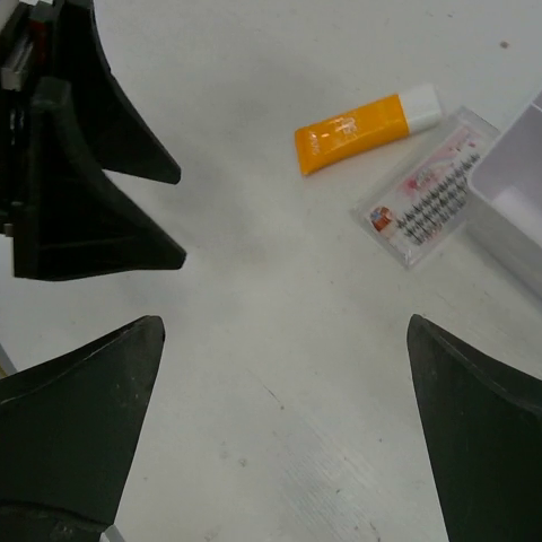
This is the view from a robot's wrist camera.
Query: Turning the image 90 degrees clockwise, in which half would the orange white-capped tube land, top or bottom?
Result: bottom
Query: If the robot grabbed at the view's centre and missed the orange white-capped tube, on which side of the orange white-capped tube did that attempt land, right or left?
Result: left
